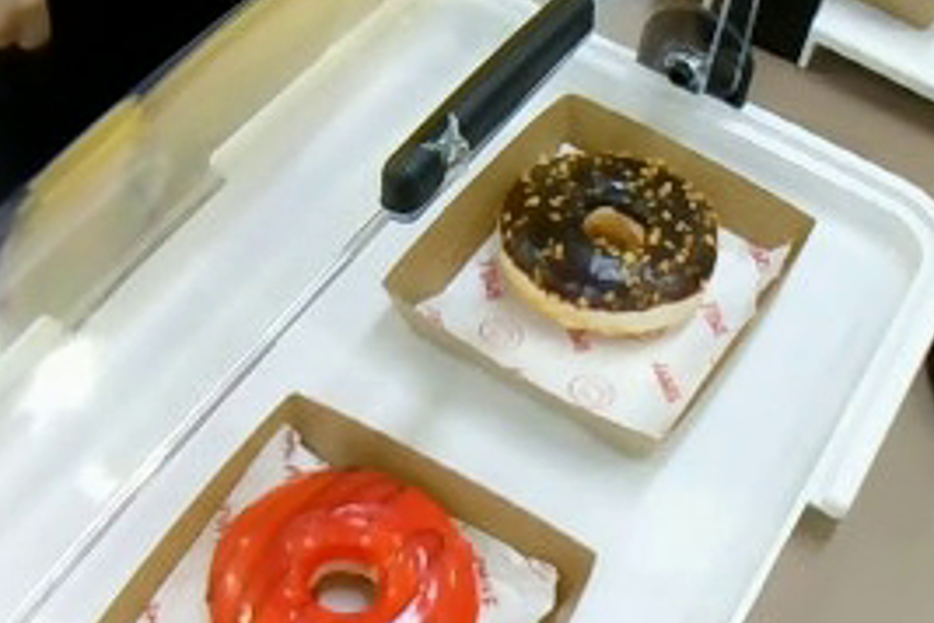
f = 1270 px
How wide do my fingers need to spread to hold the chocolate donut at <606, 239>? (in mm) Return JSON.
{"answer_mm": 90}
